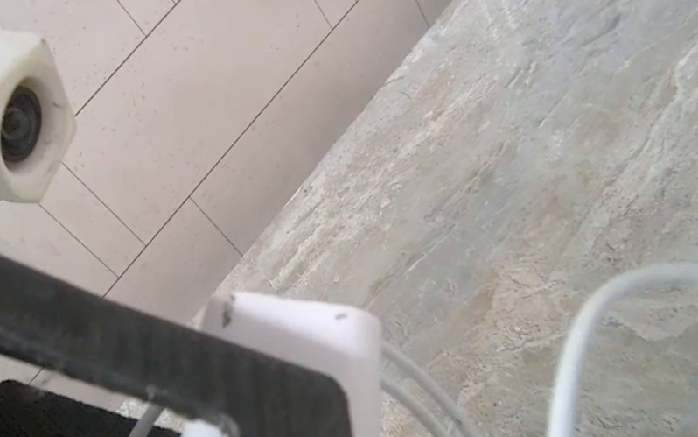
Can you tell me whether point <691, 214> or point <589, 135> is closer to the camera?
Point <691, 214>.
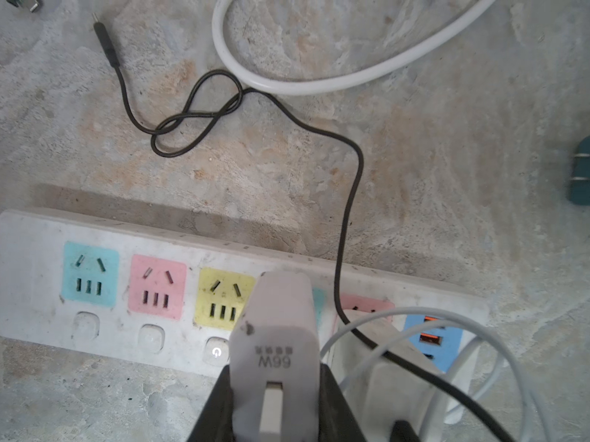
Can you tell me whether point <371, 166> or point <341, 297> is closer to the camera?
Point <341, 297>.
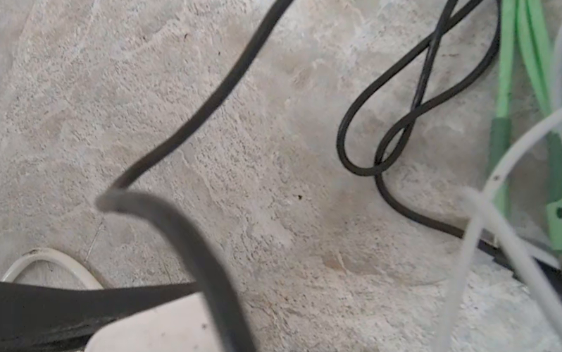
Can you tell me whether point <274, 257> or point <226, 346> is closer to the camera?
Point <226, 346>.
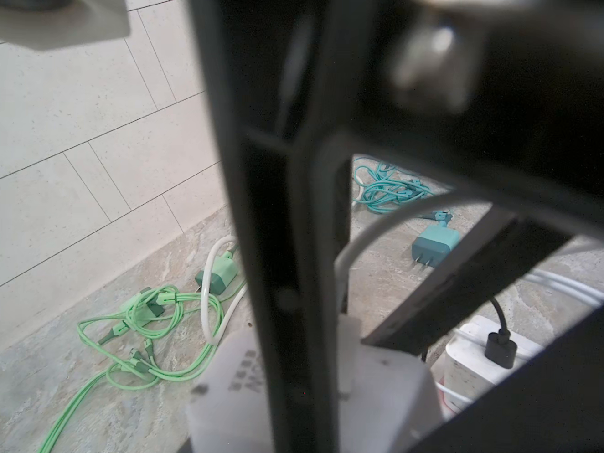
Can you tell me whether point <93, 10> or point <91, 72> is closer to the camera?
Point <93, 10>.
